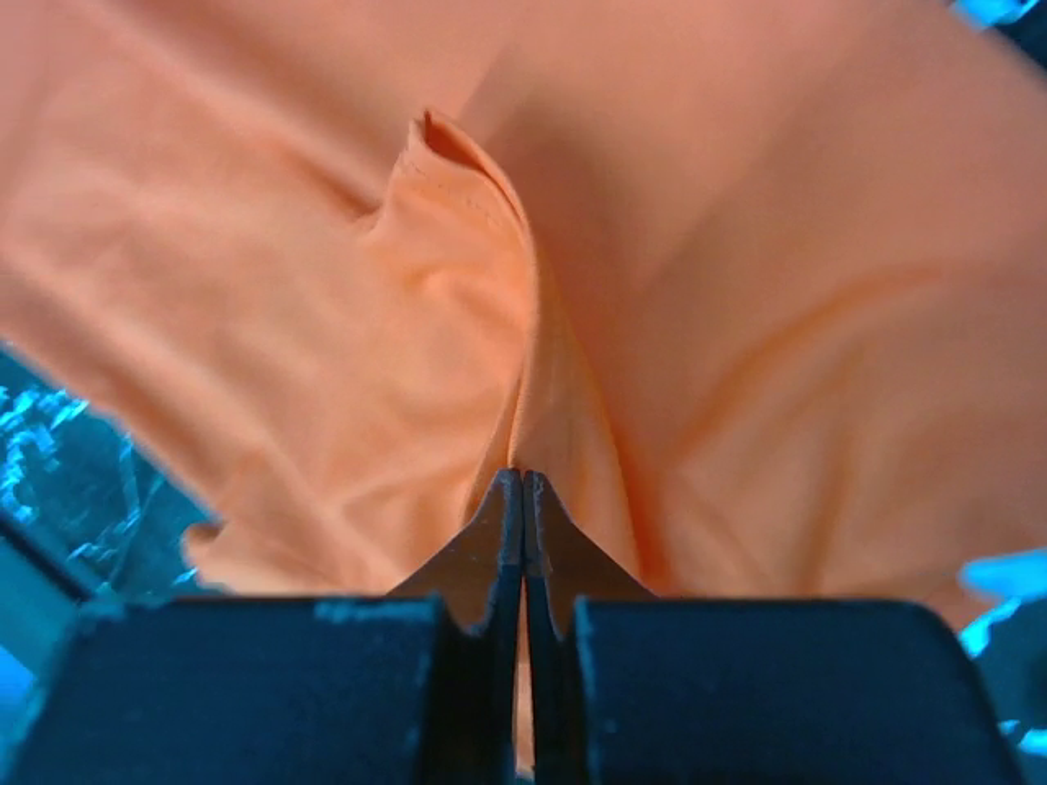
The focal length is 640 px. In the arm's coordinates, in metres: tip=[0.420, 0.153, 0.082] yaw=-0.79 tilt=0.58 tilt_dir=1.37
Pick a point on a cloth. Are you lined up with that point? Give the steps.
Cloth: at (696, 260)
Where the gripper would land: (556, 436)
Error right in the picture ~ 0.029 m
Error up in the picture ~ 0.042 m
Picture right, in the arm's axes = (cos(yaw), sin(yaw)) = (cos(-0.79), sin(-0.79)) = (0.704, -0.710)
Picture up, in the arm's axes = (-sin(yaw), cos(yaw)) = (0.710, 0.704)
Move = error right * picture right + error up * picture up = 0.029 * (0.704, -0.710) + 0.042 * (0.710, 0.704) = (0.050, 0.009) m
Target = tip + move = (0.420, 0.153) + (0.050, 0.009) = (0.470, 0.162) m
Length of the move = sqrt(0.050**2 + 0.009**2) = 0.051 m
Lined up (within 0.02 m)? 0.051 >= 0.02, so no
